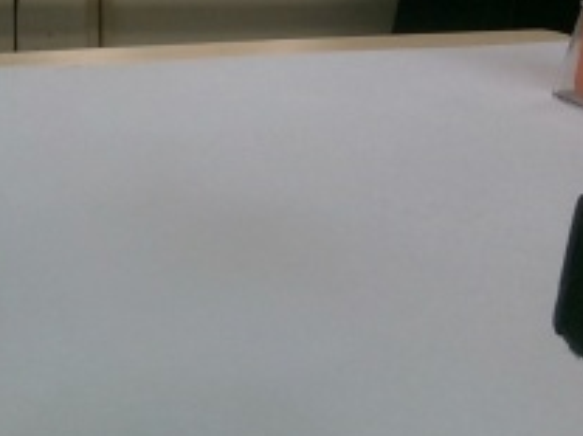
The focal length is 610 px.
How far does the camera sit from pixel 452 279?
0.277 metres

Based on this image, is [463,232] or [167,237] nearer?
[167,237]

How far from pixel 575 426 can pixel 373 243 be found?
0.109 meters

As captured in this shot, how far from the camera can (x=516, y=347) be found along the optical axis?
0.809ft

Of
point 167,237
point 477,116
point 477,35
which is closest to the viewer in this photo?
point 167,237

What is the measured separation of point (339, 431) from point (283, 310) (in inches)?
2.22

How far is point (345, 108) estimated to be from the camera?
1.411 ft

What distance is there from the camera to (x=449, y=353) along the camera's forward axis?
0.782 feet

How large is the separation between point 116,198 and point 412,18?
1401 millimetres

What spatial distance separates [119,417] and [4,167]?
172 mm

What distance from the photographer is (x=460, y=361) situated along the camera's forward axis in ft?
0.773

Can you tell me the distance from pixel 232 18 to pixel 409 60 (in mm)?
1238

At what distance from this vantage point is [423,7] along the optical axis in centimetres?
153.1

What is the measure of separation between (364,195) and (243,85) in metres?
0.156

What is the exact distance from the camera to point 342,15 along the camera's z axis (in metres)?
1.859

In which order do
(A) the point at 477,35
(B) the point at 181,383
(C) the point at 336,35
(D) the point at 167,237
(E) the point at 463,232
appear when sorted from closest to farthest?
1. (B) the point at 181,383
2. (D) the point at 167,237
3. (E) the point at 463,232
4. (A) the point at 477,35
5. (C) the point at 336,35

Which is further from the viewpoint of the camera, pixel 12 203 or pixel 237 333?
pixel 12 203

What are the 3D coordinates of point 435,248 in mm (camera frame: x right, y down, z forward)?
(65, 14, 296)

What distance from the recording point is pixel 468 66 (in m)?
0.548

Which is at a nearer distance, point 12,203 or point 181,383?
point 181,383

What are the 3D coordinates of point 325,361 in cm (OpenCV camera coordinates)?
(1.1, 5.1, 22.4)

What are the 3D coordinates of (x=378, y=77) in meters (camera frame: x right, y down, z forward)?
(0.067, -0.112, 0.492)

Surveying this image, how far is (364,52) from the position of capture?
54.5 cm
